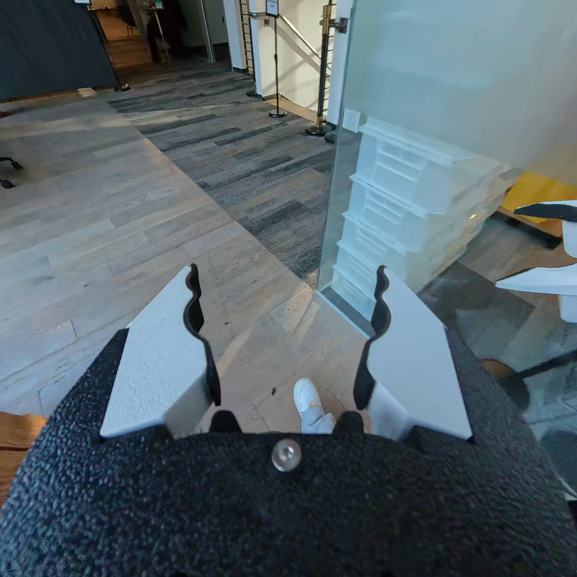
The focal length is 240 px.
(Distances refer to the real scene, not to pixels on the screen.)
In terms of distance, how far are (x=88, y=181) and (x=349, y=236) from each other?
2517mm

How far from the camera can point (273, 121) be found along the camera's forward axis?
3.149m

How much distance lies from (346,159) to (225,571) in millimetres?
987

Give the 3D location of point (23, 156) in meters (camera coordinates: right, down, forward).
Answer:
(-2.816, -1.406, 2.571)

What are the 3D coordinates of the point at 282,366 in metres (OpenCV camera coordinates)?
(-0.028, 0.377, 1.171)

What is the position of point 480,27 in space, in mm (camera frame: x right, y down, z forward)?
(344, -467, 433)

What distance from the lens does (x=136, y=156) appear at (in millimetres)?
2557

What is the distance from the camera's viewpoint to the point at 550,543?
0.139ft

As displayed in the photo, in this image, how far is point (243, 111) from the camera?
11.140ft

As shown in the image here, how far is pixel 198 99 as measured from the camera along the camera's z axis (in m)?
3.747

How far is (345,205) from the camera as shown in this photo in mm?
1032

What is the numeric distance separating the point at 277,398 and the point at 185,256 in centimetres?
110.7

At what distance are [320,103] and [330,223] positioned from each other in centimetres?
243.5

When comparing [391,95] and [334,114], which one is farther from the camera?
[334,114]

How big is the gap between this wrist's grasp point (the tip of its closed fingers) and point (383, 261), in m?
0.980

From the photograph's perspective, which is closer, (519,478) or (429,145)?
(519,478)

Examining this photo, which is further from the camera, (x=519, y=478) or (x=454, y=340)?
(x=454, y=340)

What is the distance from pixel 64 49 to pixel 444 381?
6066mm

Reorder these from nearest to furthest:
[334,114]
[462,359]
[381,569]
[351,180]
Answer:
[381,569]
[462,359]
[351,180]
[334,114]

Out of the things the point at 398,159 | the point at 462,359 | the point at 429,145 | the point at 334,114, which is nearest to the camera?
the point at 462,359

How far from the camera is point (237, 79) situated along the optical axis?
4.448 meters

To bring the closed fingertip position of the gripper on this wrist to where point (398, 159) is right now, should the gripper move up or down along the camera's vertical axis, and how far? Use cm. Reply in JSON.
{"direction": "up", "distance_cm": 39.5}

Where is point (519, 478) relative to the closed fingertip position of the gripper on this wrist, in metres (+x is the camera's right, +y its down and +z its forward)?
(0.048, 0.054, -0.103)

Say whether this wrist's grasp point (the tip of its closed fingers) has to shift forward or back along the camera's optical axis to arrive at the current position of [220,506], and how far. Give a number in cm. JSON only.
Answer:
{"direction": "back", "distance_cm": 11.0}

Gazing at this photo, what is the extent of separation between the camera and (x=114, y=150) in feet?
8.698

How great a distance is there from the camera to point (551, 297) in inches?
55.46

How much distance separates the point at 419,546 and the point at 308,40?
16.079 ft
